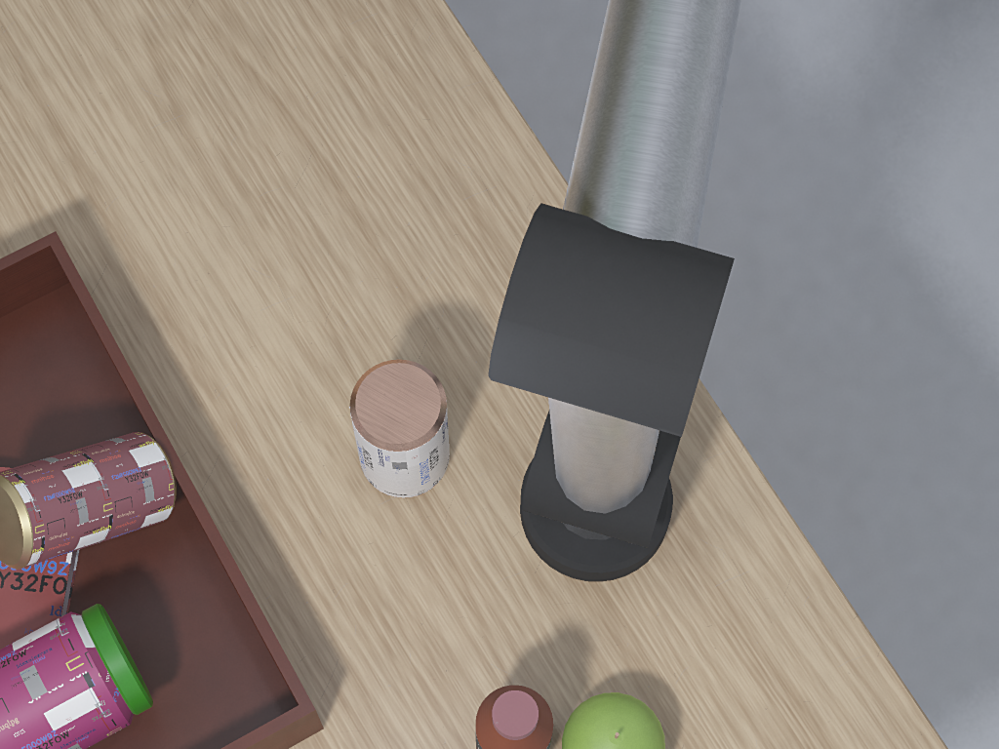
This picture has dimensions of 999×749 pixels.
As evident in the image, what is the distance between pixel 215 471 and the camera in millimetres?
1496

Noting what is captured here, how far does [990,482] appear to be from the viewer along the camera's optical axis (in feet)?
7.271

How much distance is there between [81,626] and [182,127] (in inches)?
16.92

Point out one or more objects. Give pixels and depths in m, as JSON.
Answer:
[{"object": "can", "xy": [83, 498], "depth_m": 1.366}, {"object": "jar", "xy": [68, 685], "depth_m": 1.334}]

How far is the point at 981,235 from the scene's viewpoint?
2314mm

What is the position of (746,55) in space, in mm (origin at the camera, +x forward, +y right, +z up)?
(2388, 289, 374)

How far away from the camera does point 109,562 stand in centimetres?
147.0

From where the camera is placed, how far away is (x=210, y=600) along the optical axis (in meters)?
1.461

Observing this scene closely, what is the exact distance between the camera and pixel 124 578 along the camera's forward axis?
1466 mm

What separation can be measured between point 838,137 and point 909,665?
0.616 metres

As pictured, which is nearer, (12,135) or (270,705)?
(270,705)

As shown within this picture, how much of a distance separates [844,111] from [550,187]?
0.883m

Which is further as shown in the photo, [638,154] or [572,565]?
[572,565]

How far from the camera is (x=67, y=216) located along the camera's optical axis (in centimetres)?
156.3

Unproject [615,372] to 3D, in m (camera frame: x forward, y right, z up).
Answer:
(0.882, 0.050, 0.001)

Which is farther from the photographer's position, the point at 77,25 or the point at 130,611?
the point at 77,25

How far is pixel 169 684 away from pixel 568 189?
0.637 meters

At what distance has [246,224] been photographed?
1.562 metres
